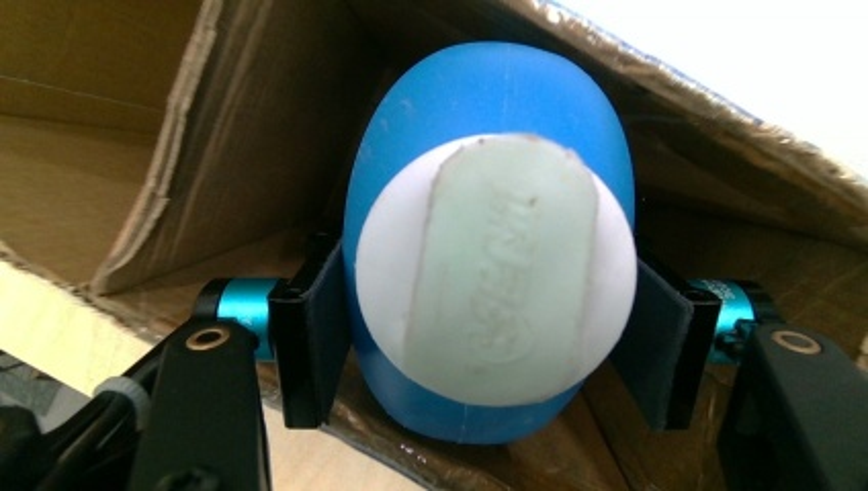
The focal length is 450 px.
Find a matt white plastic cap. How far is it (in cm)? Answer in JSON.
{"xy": [496, 258], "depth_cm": 6.4}
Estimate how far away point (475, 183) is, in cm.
6.2
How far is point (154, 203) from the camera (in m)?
0.094
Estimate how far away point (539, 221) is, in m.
0.063
